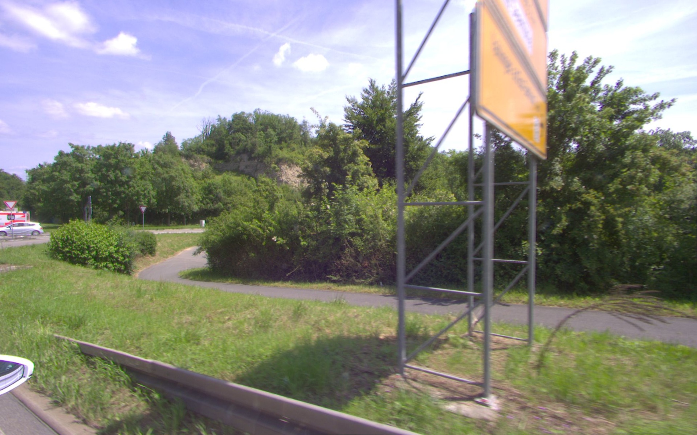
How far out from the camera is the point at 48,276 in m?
9.80

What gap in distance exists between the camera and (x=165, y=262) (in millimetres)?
28585

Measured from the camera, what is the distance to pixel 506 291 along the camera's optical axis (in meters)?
9.40

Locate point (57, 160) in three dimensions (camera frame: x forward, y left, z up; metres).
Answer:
(52.07, 42.63, 9.03)

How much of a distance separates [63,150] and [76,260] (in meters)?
52.0

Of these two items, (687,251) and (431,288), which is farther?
(431,288)

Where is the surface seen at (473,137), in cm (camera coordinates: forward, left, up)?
(474, -166, 110)

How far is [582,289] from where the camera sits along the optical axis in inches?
358

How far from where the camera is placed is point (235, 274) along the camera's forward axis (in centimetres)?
1854

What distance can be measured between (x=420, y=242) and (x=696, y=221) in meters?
6.74

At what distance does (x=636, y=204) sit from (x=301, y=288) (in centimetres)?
1045

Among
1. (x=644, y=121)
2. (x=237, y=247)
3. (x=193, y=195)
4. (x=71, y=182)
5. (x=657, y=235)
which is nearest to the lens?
(x=644, y=121)

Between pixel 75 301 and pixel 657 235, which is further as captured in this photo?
pixel 657 235

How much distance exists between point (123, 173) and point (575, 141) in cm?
6061

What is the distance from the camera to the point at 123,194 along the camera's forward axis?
54106 millimetres

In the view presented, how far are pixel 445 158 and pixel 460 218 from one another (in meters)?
1.95

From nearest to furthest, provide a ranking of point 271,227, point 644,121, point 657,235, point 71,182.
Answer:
point 644,121
point 657,235
point 271,227
point 71,182

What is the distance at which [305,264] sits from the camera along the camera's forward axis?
1537cm

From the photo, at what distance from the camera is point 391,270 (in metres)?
13.6

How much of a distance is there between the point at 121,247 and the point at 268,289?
6.84 m

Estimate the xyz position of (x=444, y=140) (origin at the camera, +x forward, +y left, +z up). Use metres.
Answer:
(2.97, -0.79, 0.67)

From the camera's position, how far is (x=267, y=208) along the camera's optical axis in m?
18.3
